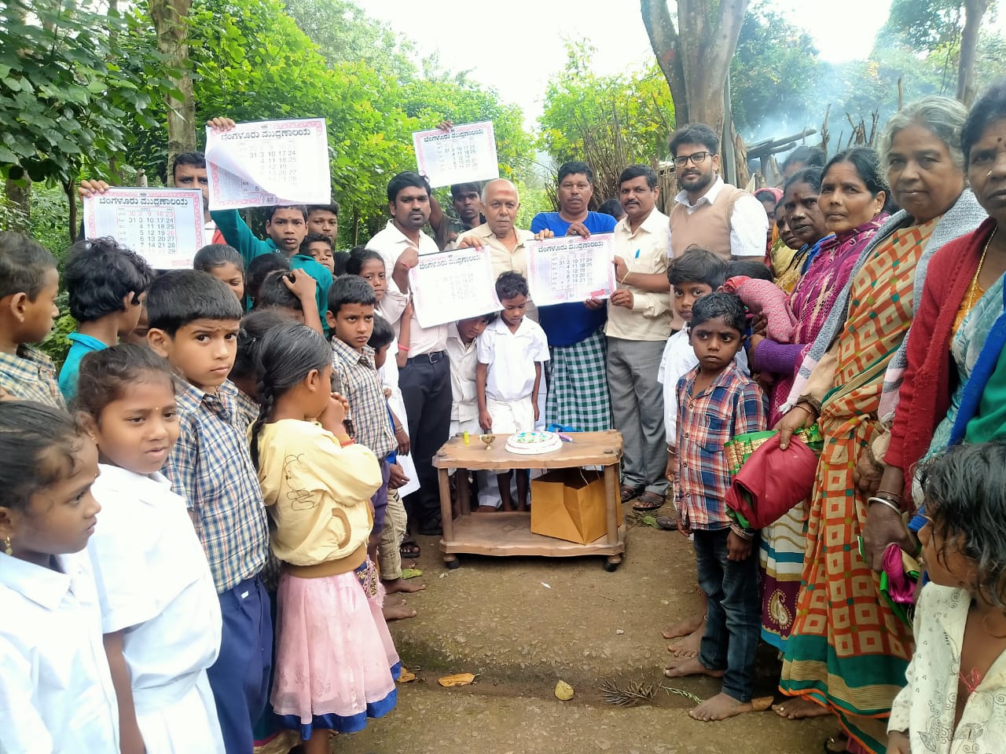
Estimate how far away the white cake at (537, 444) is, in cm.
401.6
